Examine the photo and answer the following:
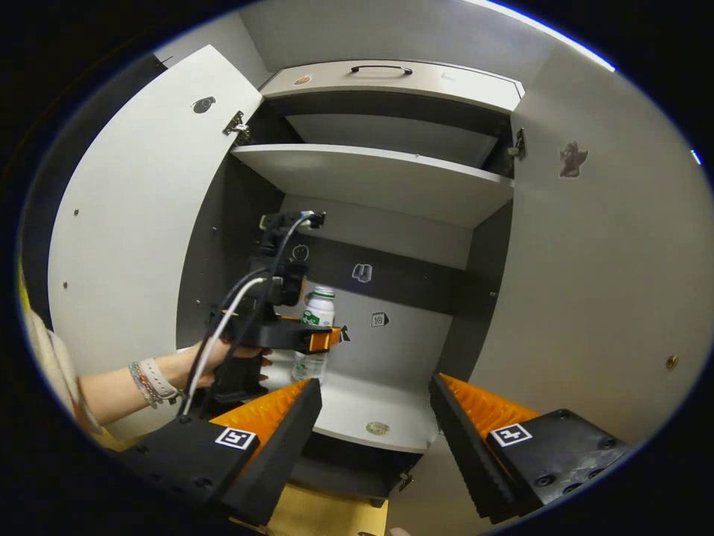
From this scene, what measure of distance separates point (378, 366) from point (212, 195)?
1.727 feet

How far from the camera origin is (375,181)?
0.40m

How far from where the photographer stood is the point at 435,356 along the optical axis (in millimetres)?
474

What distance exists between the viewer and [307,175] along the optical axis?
1.413ft

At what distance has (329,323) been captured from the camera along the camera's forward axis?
324 mm

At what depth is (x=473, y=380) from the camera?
0.22 meters

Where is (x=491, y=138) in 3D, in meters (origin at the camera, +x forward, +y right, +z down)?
(0.350, 0.260, -0.296)

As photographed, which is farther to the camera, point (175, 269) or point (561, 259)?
point (175, 269)

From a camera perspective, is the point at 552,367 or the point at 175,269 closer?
the point at 552,367

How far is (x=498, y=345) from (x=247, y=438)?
0.777ft

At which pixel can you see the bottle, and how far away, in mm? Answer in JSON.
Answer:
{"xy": [317, 312], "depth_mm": 320}

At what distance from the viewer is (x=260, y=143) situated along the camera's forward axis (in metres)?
0.41

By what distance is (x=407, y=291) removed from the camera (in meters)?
0.50

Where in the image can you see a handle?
(381, 67)

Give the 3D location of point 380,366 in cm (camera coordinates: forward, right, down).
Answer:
(49.6, 5.1, 25.3)

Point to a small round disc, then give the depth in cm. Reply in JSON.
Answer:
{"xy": [377, 427], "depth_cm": 29.5}

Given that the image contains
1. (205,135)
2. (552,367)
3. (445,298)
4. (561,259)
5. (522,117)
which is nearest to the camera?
(552,367)

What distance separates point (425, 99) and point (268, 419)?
19.29 inches

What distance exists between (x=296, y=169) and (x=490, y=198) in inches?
13.83

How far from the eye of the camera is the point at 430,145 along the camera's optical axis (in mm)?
463
